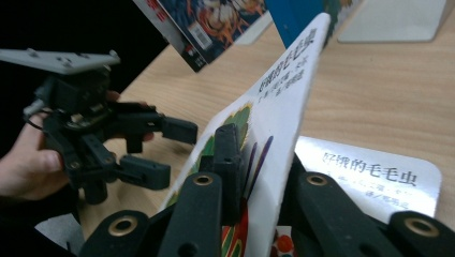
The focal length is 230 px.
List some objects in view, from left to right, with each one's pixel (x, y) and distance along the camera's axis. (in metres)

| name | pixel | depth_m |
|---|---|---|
| colorful comic book | [184, 53] | 0.369 |
| colorful comic book | [213, 27] | 0.370 |

